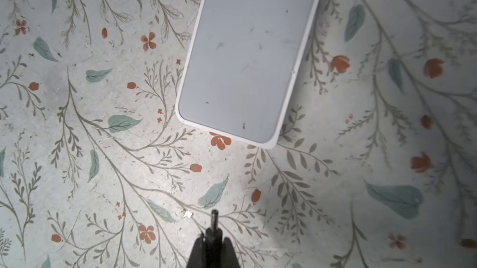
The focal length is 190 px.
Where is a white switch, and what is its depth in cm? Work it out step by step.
Position in the image: (247, 60)
Edge pixels: (191, 36), (300, 66)
Span in the image = sqrt((300 - 191)^2 + (66 - 36)^2) = 113 px
True span ≈ 7.1 cm
Distance from the camera = focal length * true span / span in the image = 190 * 7.1 / 113 = 11.9 cm
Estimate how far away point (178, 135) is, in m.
0.148
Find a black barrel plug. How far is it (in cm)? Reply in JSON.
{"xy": [214, 223], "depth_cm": 9.0}
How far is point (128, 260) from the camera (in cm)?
15.8
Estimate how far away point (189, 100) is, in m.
0.124
